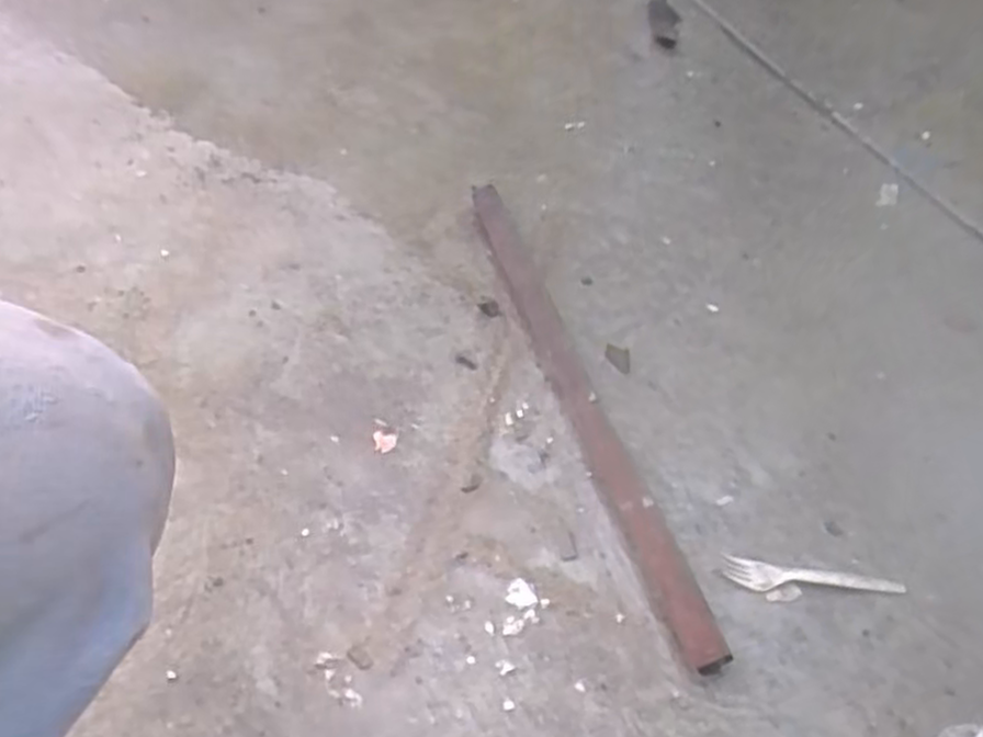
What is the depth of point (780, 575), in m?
0.662
